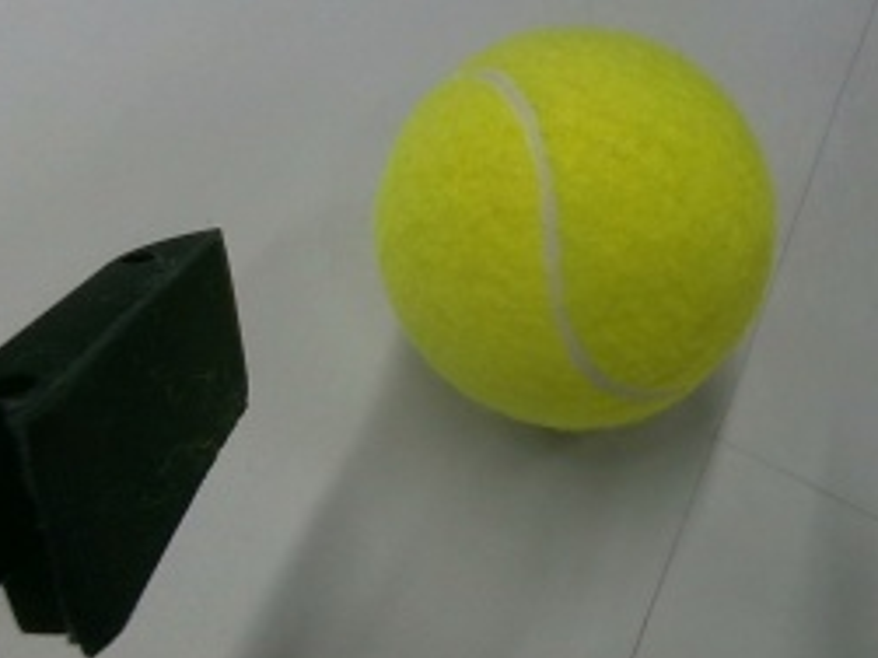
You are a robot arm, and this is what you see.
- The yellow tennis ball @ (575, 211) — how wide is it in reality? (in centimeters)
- Looks like 6.1cm.
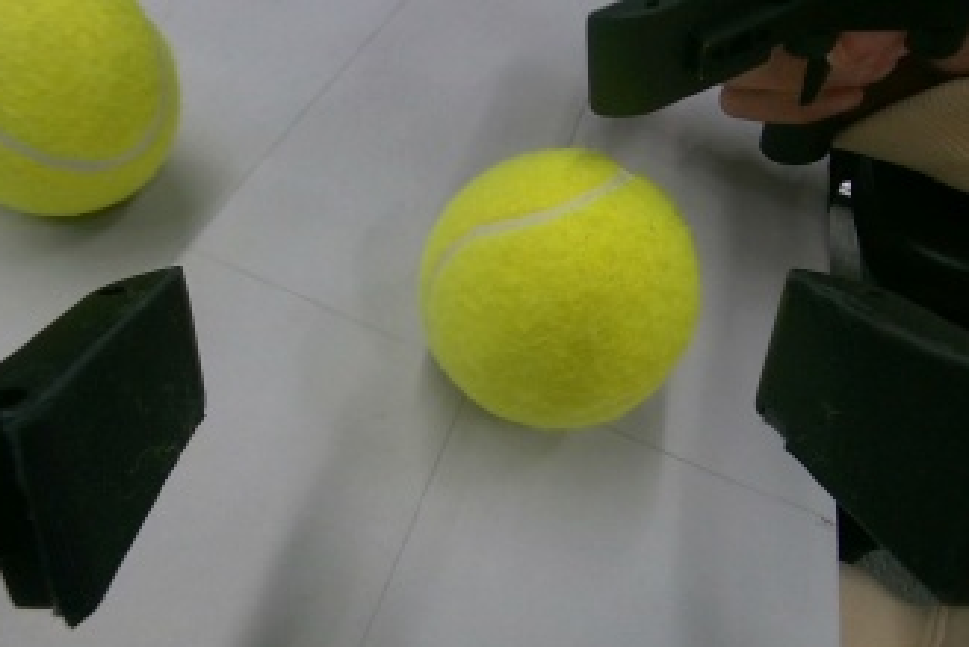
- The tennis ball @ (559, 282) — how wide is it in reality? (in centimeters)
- Looks like 6.2cm.
